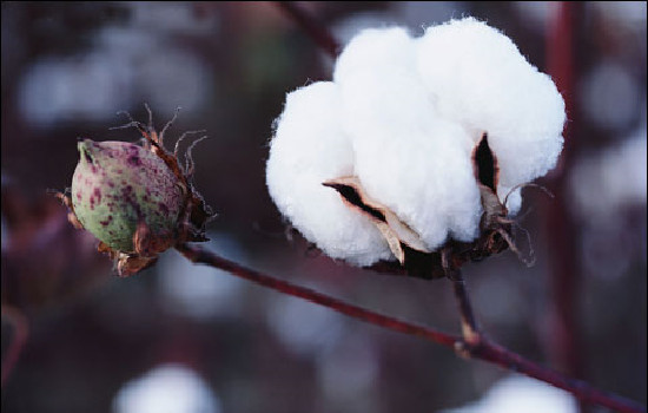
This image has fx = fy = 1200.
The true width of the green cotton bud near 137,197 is 0.04 m.
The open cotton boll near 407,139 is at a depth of 0.32 m.
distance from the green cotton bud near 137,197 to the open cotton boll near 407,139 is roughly 0.08 m
